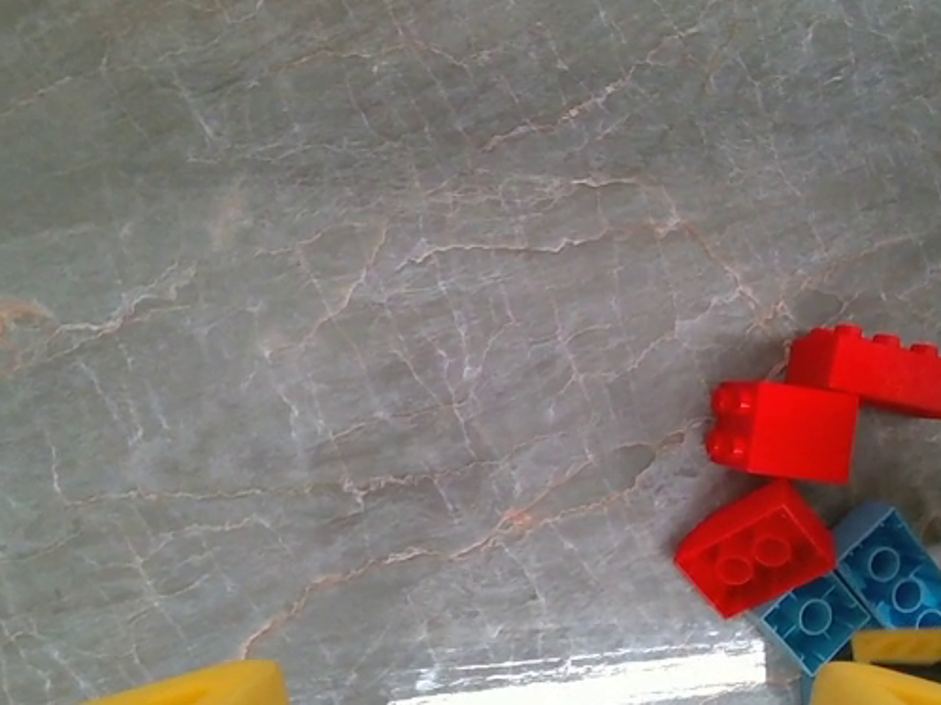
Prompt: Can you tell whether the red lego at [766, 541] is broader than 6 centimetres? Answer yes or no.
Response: No

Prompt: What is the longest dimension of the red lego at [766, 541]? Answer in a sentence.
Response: The estimated length of the red lego at [766, 541] is 5.0 centimetres.

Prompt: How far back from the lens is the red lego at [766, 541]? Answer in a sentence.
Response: The z-distance from the camera to the red lego at [766, 541] is 26.7 centimetres.

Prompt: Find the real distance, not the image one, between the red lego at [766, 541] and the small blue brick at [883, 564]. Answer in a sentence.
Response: A straight line from the red lego at [766, 541] to the small blue brick at [883, 564] would be 5.1 centimetres long.

